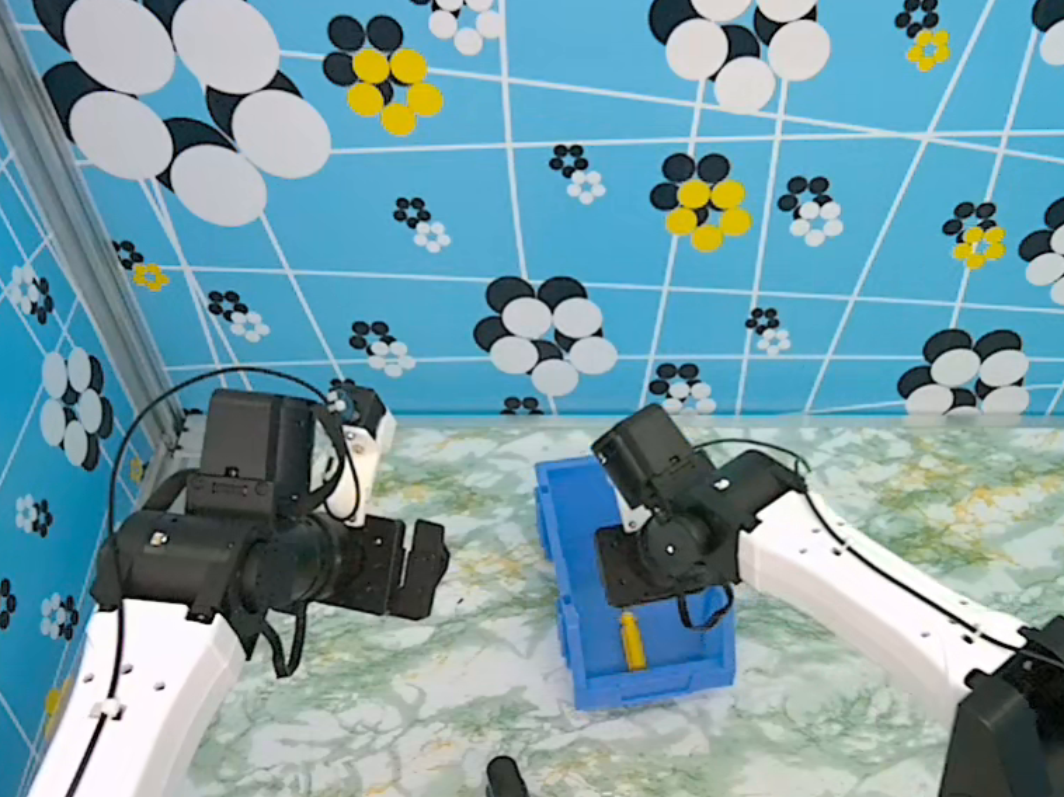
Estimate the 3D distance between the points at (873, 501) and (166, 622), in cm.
84.0
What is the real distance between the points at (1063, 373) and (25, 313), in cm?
111.7
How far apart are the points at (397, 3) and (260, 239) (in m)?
0.30
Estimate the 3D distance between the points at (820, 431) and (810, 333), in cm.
12.1
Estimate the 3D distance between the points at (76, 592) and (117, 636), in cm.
68.5
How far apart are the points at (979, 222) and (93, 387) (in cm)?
95.6
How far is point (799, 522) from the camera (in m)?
0.66
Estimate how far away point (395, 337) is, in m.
1.19
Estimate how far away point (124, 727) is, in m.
0.46
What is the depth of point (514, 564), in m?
1.09
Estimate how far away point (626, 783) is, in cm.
94.2
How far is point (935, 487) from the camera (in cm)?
116.4
